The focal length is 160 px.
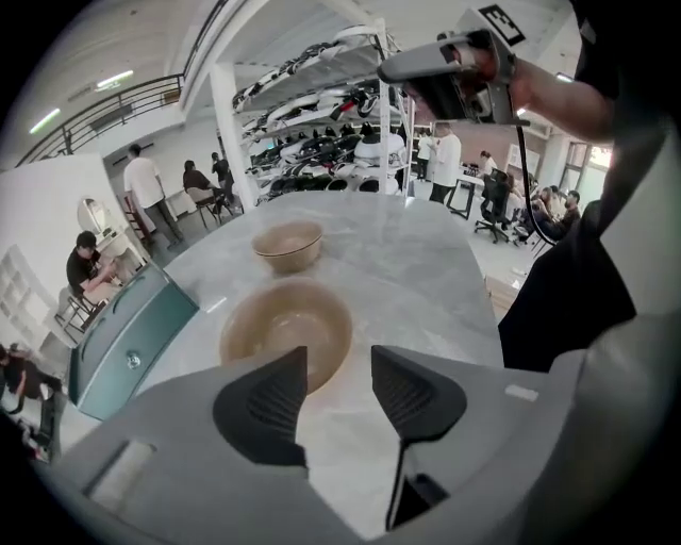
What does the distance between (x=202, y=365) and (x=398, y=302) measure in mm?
262

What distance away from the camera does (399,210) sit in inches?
16.73

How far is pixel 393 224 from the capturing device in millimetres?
363

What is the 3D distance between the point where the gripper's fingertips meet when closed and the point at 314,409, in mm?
81

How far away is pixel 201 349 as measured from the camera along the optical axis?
0.16 m

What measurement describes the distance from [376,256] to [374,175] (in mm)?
971

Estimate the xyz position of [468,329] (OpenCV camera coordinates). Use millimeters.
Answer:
(156, 73, 158)

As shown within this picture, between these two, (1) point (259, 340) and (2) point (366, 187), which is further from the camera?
(2) point (366, 187)

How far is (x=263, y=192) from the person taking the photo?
202.2 centimetres

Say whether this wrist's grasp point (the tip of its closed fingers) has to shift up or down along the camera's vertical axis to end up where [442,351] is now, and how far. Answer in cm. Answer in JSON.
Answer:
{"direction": "down", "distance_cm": 3.6}

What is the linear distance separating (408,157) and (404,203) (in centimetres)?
120.6

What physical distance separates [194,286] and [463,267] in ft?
1.64

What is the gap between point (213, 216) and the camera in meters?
2.97

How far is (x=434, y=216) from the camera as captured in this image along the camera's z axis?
38.8 cm

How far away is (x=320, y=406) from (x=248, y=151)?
275.0cm

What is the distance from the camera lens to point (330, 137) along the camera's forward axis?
1.28 meters

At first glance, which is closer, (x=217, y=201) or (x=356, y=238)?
(x=356, y=238)

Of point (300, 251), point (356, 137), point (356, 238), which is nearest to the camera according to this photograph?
point (300, 251)

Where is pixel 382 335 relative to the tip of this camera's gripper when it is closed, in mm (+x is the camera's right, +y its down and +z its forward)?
(39, 21, 59)

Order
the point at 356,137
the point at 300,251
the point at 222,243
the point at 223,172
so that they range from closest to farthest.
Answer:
the point at 300,251
the point at 222,243
the point at 356,137
the point at 223,172

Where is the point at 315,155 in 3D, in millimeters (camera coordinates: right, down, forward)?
(-218, -1000, 1241)

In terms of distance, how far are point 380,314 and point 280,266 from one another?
0.16m

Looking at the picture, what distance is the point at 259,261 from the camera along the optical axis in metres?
0.29

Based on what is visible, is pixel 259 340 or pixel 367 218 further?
pixel 367 218

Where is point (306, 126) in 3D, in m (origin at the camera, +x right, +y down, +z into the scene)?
(-0.331, -1.428, 1.273)

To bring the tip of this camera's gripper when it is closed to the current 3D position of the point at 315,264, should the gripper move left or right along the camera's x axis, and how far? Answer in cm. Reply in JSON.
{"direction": "left", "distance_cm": 5.0}

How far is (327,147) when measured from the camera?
103.5 cm
